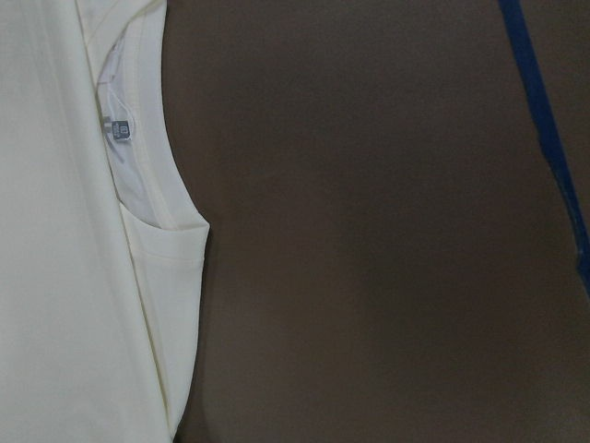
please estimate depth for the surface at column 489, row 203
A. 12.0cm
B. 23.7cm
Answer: B
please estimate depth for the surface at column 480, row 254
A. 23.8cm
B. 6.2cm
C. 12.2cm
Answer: A
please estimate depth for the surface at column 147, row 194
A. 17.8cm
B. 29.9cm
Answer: B
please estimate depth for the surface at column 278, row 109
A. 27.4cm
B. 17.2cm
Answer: A
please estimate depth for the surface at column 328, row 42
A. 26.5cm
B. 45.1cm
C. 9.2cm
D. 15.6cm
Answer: A
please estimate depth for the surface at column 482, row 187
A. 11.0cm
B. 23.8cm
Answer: B
